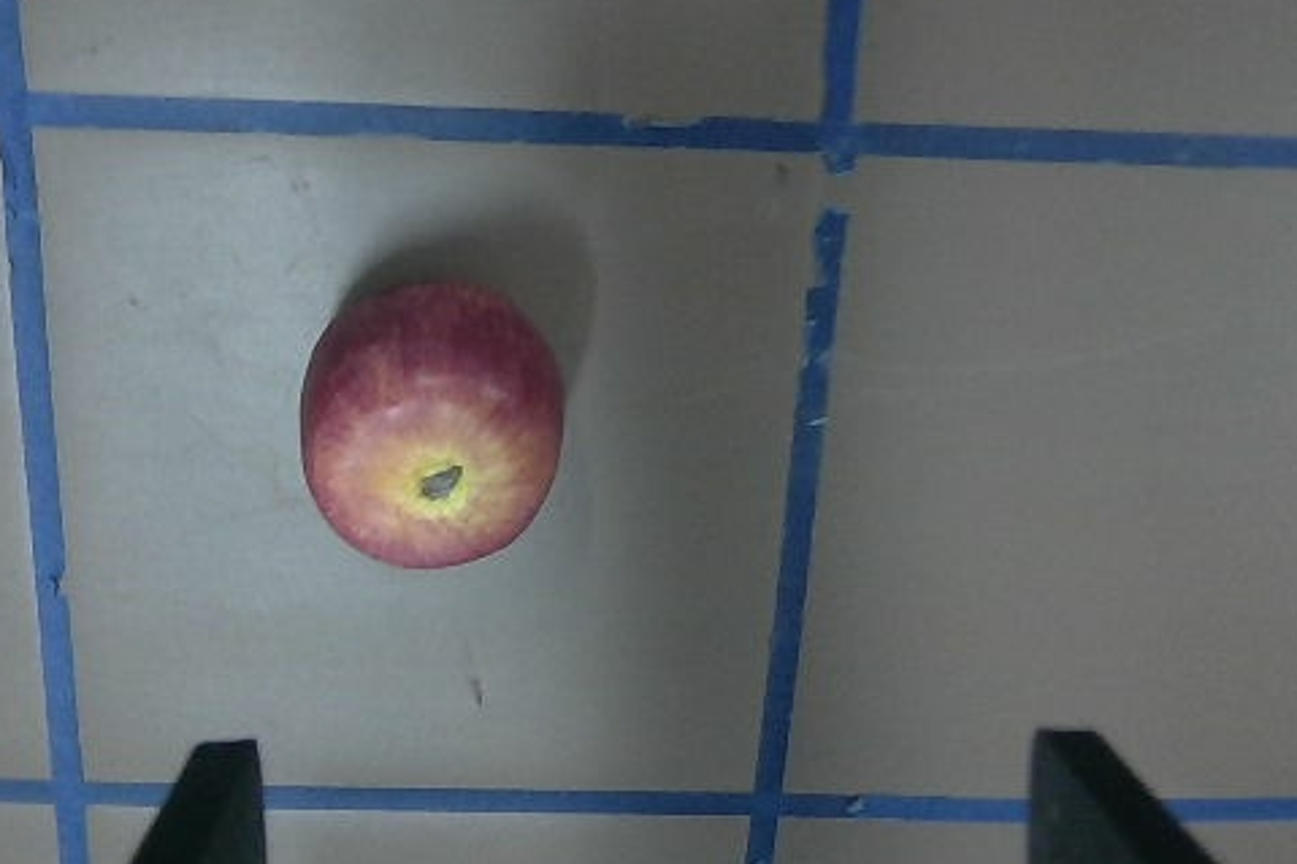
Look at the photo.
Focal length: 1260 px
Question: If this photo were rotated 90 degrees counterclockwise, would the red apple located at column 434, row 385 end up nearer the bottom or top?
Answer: Bottom.

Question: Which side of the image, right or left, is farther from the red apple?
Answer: Right.

